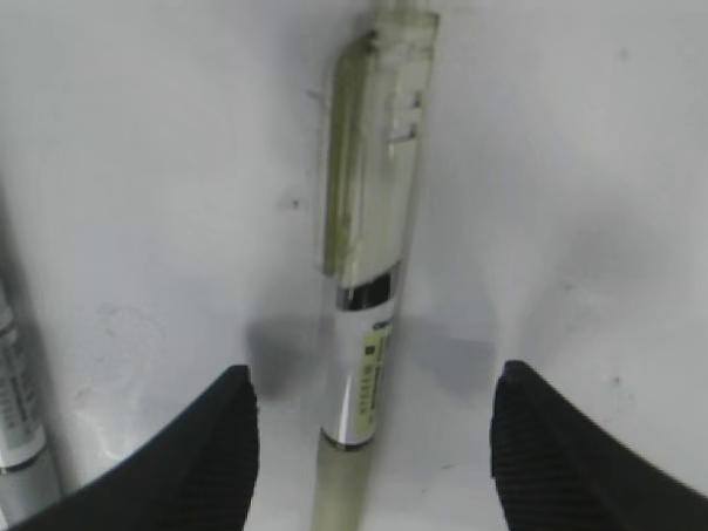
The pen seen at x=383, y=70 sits 63 millimeters from the gripper's fingertips.
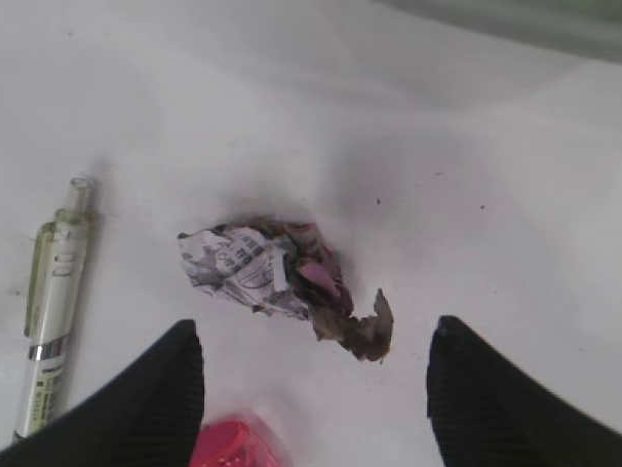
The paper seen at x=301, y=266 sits 29 millimeters from the gripper's fingertips.
